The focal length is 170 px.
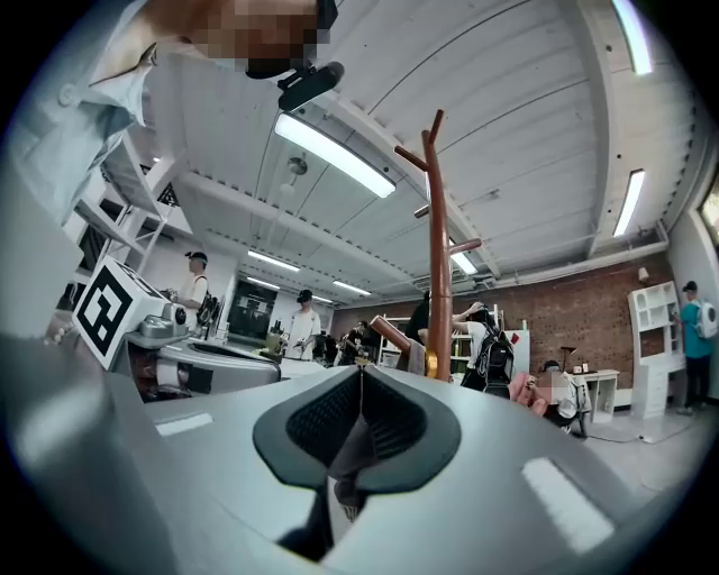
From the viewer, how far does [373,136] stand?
114.5cm

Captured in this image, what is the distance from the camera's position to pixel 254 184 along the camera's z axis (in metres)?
2.006

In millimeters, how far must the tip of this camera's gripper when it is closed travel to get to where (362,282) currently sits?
4432

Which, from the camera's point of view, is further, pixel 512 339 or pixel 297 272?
pixel 297 272

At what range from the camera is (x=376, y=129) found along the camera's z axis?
112.8cm

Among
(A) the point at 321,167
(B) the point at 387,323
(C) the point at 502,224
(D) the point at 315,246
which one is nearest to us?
(B) the point at 387,323

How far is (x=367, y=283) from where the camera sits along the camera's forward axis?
15.018 feet

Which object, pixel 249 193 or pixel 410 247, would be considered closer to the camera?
pixel 249 193

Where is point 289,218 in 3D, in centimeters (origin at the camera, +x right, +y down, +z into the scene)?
(-118.9, -113.5, 258.6)

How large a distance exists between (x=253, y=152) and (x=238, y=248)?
3124 mm

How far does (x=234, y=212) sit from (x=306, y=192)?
171.7 centimetres

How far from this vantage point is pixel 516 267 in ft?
8.981

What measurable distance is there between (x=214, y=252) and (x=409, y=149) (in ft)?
17.591

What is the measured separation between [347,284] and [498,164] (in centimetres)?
370.0

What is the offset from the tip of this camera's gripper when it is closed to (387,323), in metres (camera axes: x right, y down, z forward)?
(0.038, -0.008, 0.094)

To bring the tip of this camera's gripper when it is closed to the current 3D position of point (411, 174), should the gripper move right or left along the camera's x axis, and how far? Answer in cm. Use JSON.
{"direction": "right", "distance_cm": 50.1}

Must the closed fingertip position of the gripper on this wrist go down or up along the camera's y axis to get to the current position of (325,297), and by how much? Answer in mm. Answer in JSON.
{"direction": "down", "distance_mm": 231}

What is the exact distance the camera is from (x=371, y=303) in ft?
15.368

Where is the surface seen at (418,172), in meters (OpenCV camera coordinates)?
(0.552, -1.102, 1.410)

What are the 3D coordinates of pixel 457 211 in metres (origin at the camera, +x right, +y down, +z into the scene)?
(1.191, -0.925, 1.829)

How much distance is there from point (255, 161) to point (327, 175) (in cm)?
95.6

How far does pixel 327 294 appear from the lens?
4.633 metres

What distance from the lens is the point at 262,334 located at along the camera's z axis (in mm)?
4549

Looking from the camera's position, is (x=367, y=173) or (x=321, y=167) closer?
(x=367, y=173)

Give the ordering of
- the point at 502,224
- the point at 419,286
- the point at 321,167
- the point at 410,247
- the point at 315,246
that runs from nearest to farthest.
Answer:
the point at 321,167
the point at 502,224
the point at 410,247
the point at 315,246
the point at 419,286

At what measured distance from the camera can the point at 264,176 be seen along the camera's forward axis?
1875 mm

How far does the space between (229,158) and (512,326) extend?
5.339 m
